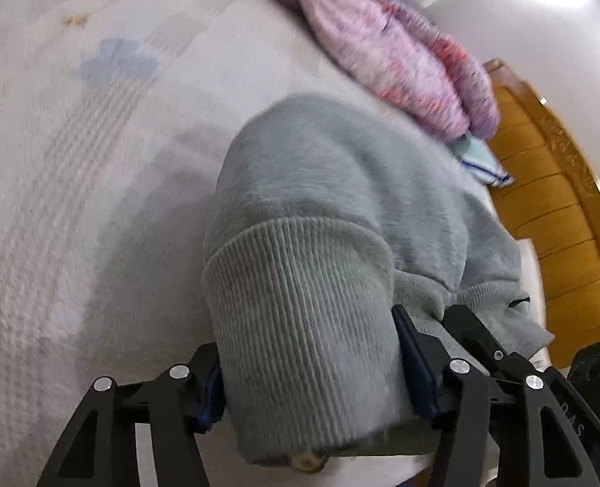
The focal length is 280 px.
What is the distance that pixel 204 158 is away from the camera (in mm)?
224

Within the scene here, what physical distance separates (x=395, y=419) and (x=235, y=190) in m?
0.101

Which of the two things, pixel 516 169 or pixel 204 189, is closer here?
pixel 204 189

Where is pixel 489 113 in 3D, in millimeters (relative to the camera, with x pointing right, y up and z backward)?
(655, 462, -717)

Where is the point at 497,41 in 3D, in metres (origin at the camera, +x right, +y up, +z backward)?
(1.484, 1.583, -1.271)

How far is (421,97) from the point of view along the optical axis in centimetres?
60.8

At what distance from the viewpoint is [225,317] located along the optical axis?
0.290 ft

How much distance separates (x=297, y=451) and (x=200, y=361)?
44 millimetres

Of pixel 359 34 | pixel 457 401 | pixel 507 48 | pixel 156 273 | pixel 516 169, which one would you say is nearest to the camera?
pixel 457 401

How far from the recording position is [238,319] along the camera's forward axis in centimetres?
8.5

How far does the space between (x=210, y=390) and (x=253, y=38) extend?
0.476m

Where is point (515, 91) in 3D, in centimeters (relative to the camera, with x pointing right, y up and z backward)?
(124.5, 91.0, -106.3)

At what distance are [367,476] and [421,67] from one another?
34.10 inches

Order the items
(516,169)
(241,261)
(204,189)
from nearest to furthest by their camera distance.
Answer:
1. (241,261)
2. (204,189)
3. (516,169)

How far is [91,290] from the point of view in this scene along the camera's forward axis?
133mm

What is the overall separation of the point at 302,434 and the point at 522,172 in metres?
1.438

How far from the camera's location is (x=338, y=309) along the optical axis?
8.2 centimetres

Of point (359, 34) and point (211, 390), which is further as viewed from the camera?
point (359, 34)

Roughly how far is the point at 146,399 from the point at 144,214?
0.476 feet

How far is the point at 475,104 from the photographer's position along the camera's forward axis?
2.338ft

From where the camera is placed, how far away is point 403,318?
0.321ft

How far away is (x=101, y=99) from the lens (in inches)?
6.64

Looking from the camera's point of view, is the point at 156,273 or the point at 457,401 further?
the point at 156,273
